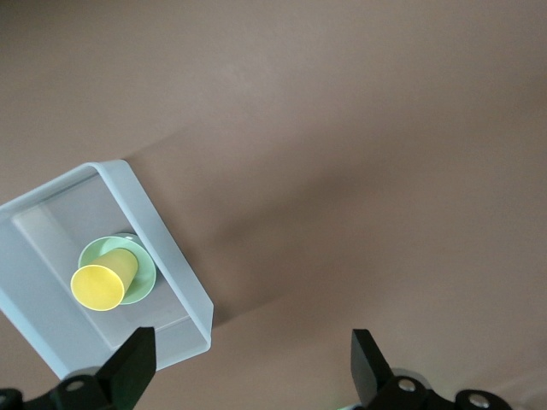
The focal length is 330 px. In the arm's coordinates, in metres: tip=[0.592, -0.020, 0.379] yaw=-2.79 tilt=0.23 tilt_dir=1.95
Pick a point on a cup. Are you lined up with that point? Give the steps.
Cup: at (101, 284)
Going straight down, the gripper lands at: (267, 172)
Offset right in the picture ≈ -0.242 m
Offset up in the picture ≈ -0.136 m
Picture right, in the arm's axes = (cos(yaw), sin(yaw)) = (cos(-2.79), sin(-2.79)) = (-0.939, -0.344)
Picture up, in the arm's axes = (-sin(yaw), cos(yaw)) = (0.344, -0.939)
Move = offset right × picture right + offset up × picture up = -0.242 × (-0.939, -0.344) + (-0.136) × (0.344, -0.939) = (0.180, 0.211) m
Goal = tip + move = (0.592, -0.020) + (0.180, 0.211) = (0.772, 0.191) m
Distance to move = √(0.180² + 0.211²) = 0.277 m
Lined up (within 0.02 m)? 0.277 ≥ 0.02, so no
